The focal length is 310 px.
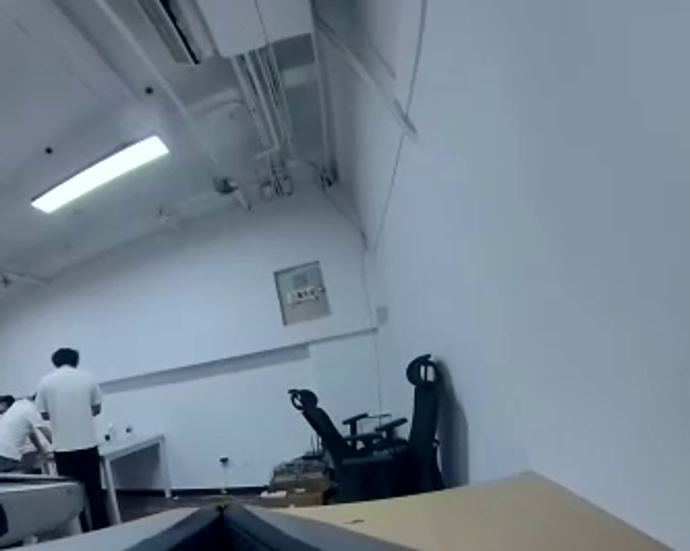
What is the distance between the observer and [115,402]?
255.7 centimetres

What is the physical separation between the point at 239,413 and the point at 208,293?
3.992 feet

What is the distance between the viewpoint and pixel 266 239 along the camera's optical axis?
9.870 feet

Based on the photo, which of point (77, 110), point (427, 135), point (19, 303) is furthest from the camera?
point (19, 303)

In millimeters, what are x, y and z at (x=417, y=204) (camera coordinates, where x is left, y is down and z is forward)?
(-340, -332, 1572)

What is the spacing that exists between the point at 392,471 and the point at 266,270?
6.924 ft

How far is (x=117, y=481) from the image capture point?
2.284 m

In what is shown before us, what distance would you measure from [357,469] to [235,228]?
8.158 feet

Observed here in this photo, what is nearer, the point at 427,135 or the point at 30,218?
the point at 427,135

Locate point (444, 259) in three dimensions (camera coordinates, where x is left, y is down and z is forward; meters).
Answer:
(-0.415, -0.070, 1.405)

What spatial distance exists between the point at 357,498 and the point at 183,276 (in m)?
2.530

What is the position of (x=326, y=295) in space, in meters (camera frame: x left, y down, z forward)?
(0.161, 0.172, 2.879)

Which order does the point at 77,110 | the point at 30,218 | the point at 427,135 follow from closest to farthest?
the point at 427,135 < the point at 77,110 < the point at 30,218

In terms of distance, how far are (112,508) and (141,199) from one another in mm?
2884

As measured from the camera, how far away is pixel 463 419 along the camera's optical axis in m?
1.387

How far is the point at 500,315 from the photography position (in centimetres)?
103.1

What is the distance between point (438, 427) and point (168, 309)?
2584 millimetres

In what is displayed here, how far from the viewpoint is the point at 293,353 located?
2799 mm

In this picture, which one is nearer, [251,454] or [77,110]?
[77,110]

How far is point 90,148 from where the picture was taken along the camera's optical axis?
198.0cm

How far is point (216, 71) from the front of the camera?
1.914m

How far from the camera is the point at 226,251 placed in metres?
2.963
